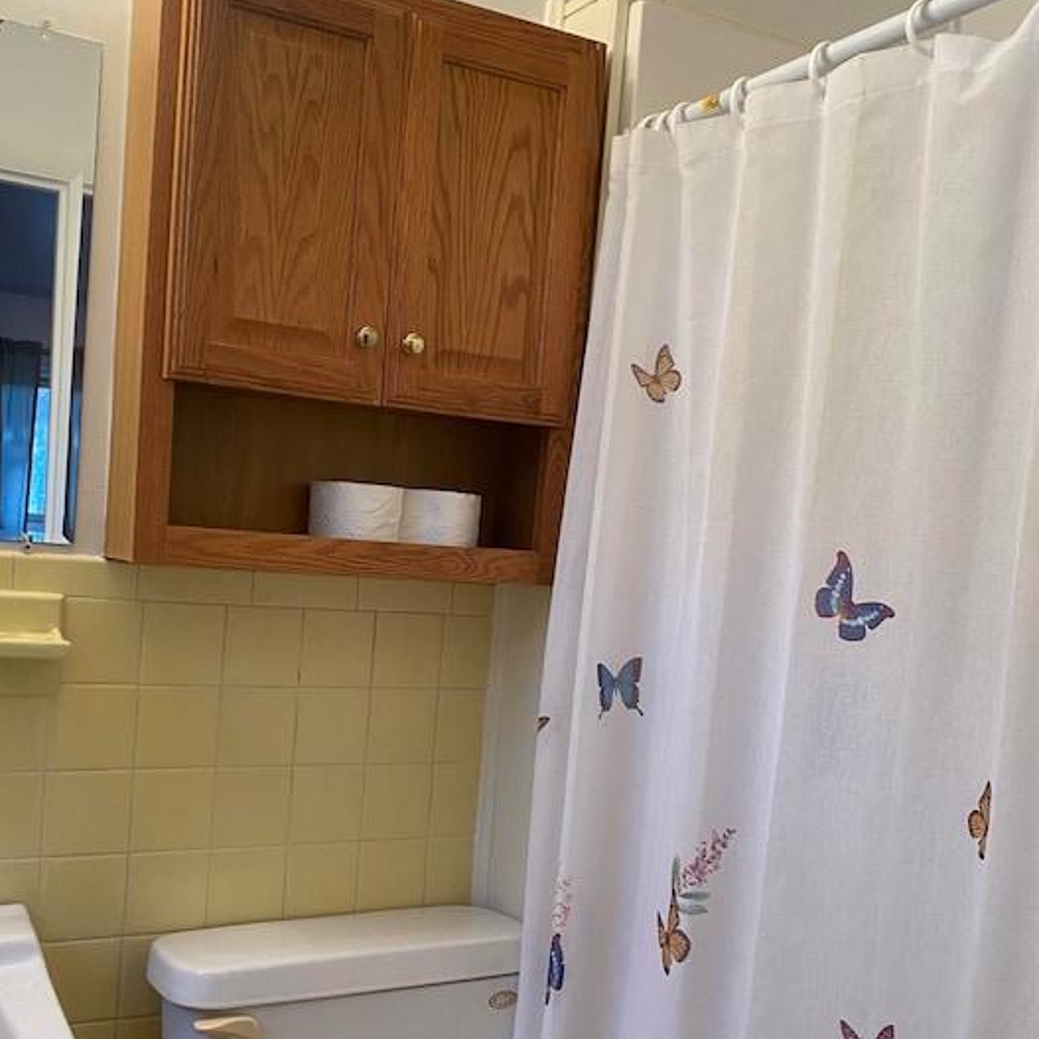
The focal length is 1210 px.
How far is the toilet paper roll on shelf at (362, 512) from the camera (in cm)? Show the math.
Edge pixels: (307, 509), (402, 514)
Real span ≈ 12.1 cm
Span in pixels = √((402 − 307)² + (514 − 509)²) = 95 px
Depth = focal length × real span / span in pixels = 1210 × 12.1 / 95 = 154.1 cm
